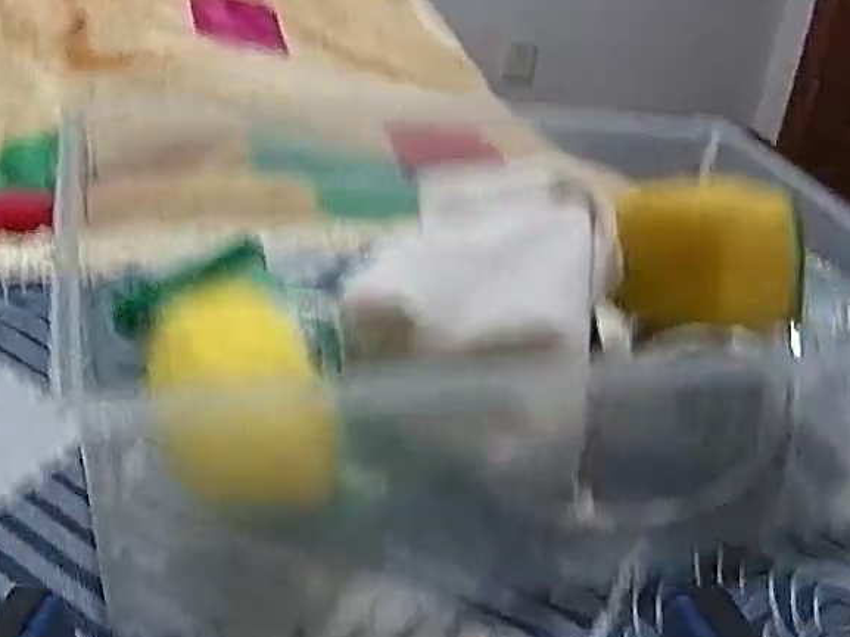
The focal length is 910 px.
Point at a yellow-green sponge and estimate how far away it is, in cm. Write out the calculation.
Pixel: (709, 251)
Edge pixels: (708, 177), (709, 325)
Size in the image = sqrt((709 - 708)**2 + (325 - 177)**2) = 148 px
Real size ~ 3.5 cm
Depth = focal length * real size / size in the image = 910 * 3.5 / 148 = 21.5 cm
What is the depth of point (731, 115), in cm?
228.8
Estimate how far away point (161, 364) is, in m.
0.182
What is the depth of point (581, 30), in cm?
191.9
